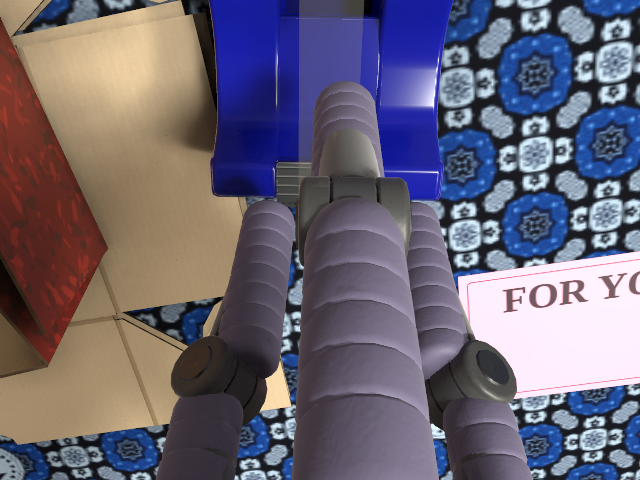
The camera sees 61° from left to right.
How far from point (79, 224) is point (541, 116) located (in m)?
0.19

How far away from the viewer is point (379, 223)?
0.07 meters

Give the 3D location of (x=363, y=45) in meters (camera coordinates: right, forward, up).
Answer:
(0.014, 0.175, 0.062)

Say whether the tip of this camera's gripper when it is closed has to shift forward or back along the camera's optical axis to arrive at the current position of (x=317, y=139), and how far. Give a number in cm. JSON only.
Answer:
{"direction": "back", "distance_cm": 2.4}

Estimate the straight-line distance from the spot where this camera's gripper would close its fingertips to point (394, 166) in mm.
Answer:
49

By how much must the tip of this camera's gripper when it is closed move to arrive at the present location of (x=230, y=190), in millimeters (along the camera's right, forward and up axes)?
(-34, 45, 10)

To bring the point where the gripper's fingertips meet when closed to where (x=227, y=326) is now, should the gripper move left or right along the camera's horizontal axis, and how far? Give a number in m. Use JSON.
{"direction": "left", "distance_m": 0.025}

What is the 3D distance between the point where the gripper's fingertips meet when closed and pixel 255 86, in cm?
7.1

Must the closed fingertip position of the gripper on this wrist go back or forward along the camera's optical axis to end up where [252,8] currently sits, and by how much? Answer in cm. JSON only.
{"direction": "forward", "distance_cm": 3.4}

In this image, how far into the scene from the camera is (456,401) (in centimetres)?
10.6

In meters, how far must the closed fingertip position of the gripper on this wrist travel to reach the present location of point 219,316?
0.04

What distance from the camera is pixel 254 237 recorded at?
131 millimetres

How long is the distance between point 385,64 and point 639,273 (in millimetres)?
165

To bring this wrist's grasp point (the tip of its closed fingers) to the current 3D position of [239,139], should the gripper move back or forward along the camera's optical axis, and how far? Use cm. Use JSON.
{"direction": "forward", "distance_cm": 4.7}

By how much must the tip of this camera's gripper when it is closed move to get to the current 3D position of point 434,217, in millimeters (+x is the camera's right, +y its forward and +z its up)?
(24, 9, 0)

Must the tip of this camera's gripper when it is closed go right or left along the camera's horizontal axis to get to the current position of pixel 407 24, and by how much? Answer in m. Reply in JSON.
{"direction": "right", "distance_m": 0.022}

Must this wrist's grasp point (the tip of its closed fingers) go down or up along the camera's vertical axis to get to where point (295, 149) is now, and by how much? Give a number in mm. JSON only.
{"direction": "up", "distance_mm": 23}

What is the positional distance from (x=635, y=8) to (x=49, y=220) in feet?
0.77

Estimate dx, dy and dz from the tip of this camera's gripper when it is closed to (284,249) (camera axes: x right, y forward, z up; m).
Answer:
(-0.014, 0.001, -0.008)

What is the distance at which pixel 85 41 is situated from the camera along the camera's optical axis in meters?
0.21
